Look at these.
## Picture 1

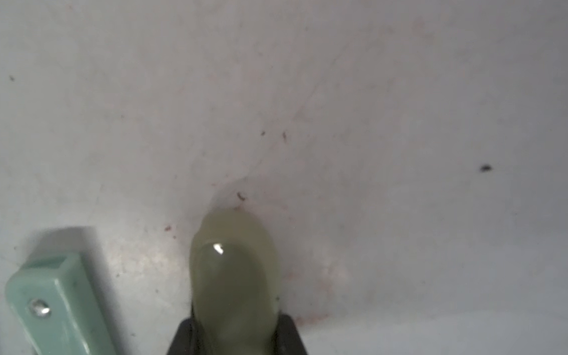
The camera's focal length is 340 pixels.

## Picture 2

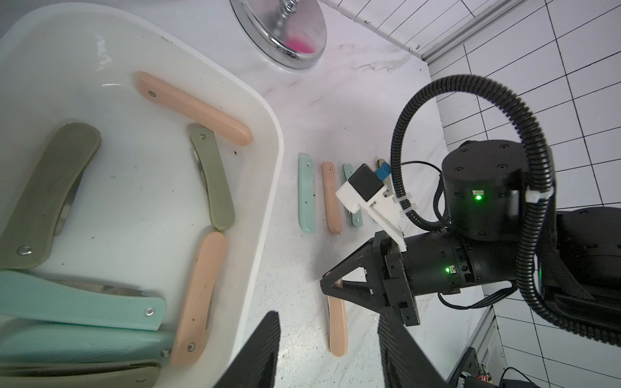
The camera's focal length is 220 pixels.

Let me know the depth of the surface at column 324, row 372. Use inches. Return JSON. {"result_in": 10.5}
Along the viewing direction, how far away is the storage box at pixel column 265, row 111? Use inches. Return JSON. {"result_in": 8.0}
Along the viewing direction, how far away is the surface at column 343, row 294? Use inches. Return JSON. {"result_in": 9.8}
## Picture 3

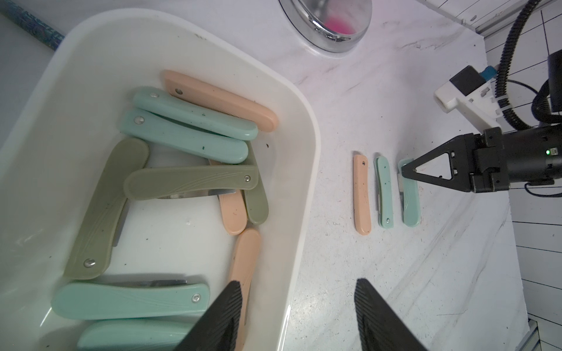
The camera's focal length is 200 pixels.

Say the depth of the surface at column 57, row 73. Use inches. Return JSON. {"result_in": 3.9}
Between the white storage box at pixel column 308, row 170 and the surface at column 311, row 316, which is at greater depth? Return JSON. {"result": "surface at column 311, row 316"}
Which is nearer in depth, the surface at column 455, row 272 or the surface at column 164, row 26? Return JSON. {"result": "surface at column 164, row 26"}
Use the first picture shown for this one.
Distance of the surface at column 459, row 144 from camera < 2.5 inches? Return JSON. {"result": false}
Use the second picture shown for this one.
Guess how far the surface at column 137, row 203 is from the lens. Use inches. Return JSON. {"result_in": 7.0}
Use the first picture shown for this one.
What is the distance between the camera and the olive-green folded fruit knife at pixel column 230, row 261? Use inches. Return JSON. {"result_in": 3.3}
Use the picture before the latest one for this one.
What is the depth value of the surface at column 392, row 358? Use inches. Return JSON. {"result_in": 2.9}
